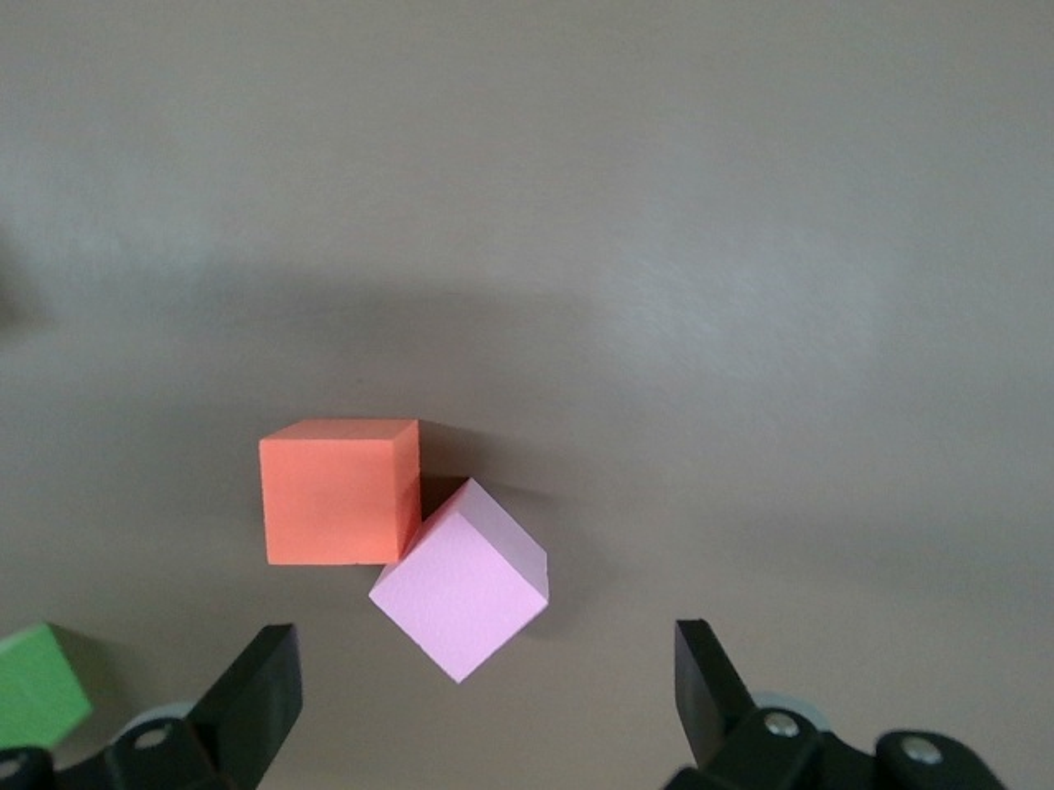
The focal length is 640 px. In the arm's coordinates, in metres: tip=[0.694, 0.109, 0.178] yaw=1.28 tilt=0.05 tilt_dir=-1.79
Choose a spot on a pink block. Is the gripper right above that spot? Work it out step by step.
Pink block: pixel (470, 583)
Where the gripper would land: (526, 466)
Error right in the image ≈ -0.023 m
Error up in the image ≈ -0.040 m
Image right, in the arm's axes = (cos(yaw), sin(yaw)) = (cos(1.28), sin(1.28)) = (0.287, 0.958)
Image up, in the arm's axes = (-sin(yaw), cos(yaw)) = (-0.958, 0.287)
Move = error right × image right + error up × image up = -0.023 × (0.287, 0.958) + (-0.040) × (-0.958, 0.287) = (0.032, -0.034) m
Target = tip + move = (0.694, 0.109) + (0.032, -0.034) = (0.726, 0.075) m
Length of the move = √(0.032² + (-0.034)²) = 0.047 m
Lined up (within 0.02 m)? 0.047 ≥ 0.02, so no
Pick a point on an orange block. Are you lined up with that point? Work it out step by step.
Orange block: pixel (341, 478)
Where the gripper would land: (526, 466)
Error right in the image ≈ -0.081 m
Error up in the image ≈ 0.009 m
Image right, in the arm's axes = (cos(yaw), sin(yaw)) = (cos(1.28), sin(1.28)) = (0.287, 0.958)
Image up, in the arm's axes = (-sin(yaw), cos(yaw)) = (-0.958, 0.287)
Move = error right × image right + error up × image up = -0.081 × (0.287, 0.958) + 0.009 × (-0.958, 0.287) = (-0.032, -0.075) m
Target = tip + move = (0.694, 0.109) + (-0.032, -0.075) = (0.662, 0.034) m
Length of the move = √((-0.032)² + (-0.075)²) = 0.082 m
Lined up (within 0.02 m)? 0.082 ≥ 0.02, so no
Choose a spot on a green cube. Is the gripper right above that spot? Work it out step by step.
Green cube: pixel (45, 703)
Where the gripper would land: (526, 466)
Error right in the image ≈ -0.268 m
Error up in the image ≈ -0.127 m
Image right, in the arm's axes = (cos(yaw), sin(yaw)) = (cos(1.28), sin(1.28)) = (0.287, 0.958)
Image up, in the arm's axes = (-sin(yaw), cos(yaw)) = (-0.958, 0.287)
Move = error right × image right + error up × image up = -0.268 × (0.287, 0.958) + (-0.127) × (-0.958, 0.287) = (0.045, -0.293) m
Target = tip + move = (0.694, 0.109) + (0.045, -0.293) = (0.739, -0.184) m
Length of the move = √(0.045² + (-0.293)²) = 0.296 m
Lined up (within 0.02 m)? 0.296 ≥ 0.02, so no
